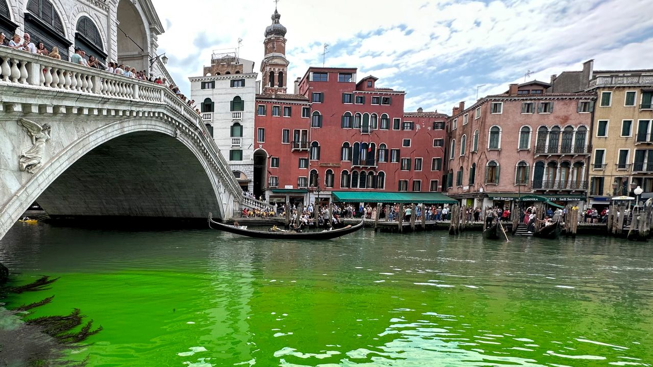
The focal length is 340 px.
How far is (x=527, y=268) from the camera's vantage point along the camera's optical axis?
9.55 m

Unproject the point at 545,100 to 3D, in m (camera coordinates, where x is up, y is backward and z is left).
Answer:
(5.78, -23.80, -15.16)

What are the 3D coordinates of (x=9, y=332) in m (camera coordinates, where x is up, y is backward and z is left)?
(-1.89, -4.34, 4.00)

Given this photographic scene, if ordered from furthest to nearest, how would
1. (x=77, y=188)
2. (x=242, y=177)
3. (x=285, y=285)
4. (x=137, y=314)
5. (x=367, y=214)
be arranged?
(x=242, y=177) → (x=367, y=214) → (x=77, y=188) → (x=285, y=285) → (x=137, y=314)

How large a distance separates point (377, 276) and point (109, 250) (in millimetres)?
8765

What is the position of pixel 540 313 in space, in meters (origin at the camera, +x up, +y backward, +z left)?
(-2.16, -5.70, -3.55)

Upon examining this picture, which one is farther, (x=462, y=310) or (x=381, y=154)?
(x=381, y=154)

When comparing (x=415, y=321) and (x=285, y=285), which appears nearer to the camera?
(x=415, y=321)

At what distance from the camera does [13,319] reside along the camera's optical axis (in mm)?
4789

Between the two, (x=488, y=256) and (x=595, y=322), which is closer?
(x=595, y=322)

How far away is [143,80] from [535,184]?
24673 millimetres

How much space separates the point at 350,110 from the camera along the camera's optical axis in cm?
2717

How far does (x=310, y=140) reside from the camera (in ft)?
88.6

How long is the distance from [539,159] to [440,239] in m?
12.8

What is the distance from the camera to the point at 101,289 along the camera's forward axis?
6445 millimetres

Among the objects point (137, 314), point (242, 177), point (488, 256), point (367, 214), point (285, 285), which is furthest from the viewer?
point (242, 177)

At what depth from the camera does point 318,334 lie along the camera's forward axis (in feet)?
15.2

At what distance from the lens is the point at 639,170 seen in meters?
22.8

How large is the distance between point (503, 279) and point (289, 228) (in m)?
11.7

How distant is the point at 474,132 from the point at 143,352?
84.8ft

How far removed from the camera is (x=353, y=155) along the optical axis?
1073 inches

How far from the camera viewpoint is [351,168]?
27406 millimetres

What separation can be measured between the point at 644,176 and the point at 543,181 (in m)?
6.04
